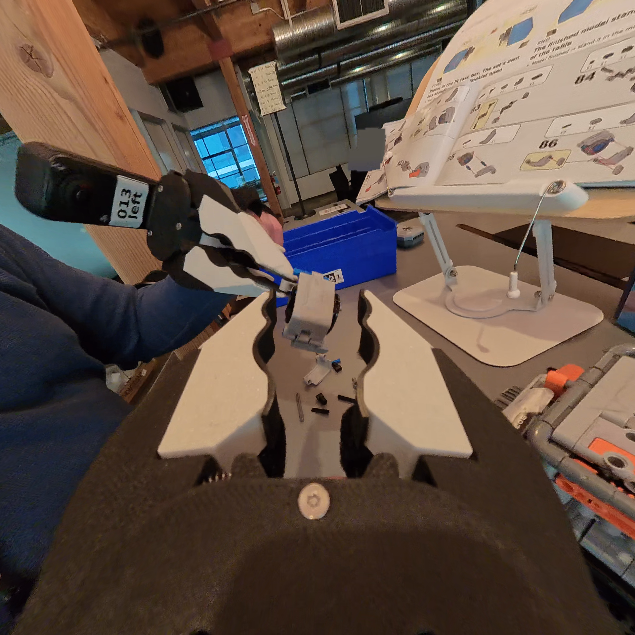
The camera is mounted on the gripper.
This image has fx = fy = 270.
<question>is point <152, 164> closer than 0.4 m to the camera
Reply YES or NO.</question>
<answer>NO</answer>
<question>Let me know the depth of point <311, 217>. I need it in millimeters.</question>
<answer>~2577 mm</answer>
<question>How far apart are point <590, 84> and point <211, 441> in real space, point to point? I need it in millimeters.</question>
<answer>~370 mm</answer>
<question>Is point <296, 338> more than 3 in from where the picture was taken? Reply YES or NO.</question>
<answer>YES</answer>
